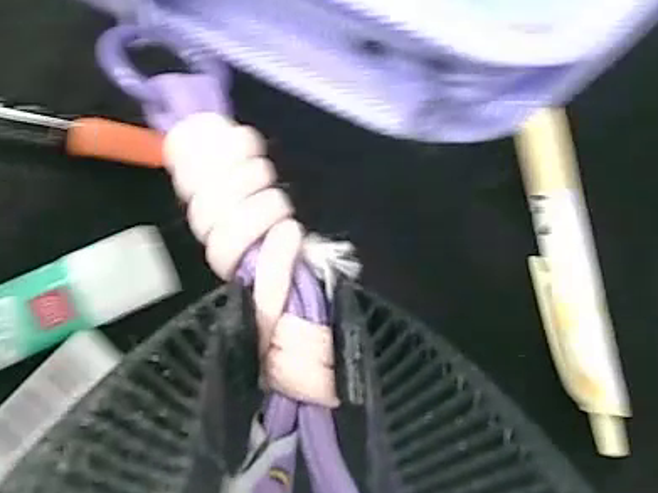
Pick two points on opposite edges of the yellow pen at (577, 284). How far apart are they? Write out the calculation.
Real size ≈ 1.9 cm
Opposite edges: (535, 293), (601, 279)
Size in pixels = sqrt((601 - 535)^2 + (293 - 279)^2) = 67 px
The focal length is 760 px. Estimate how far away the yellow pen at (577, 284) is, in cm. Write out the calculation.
Distance from the camera = focal length * real size / size in pixels = 760 * 1.9 / 67 = 21.6 cm
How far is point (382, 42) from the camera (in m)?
0.142
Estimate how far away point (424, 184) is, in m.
0.230
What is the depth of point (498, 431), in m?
0.093
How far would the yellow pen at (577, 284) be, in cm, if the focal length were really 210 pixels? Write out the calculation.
Distance from the camera = focal length * real size / size in pixels = 210 * 1.9 / 67 = 6.0 cm
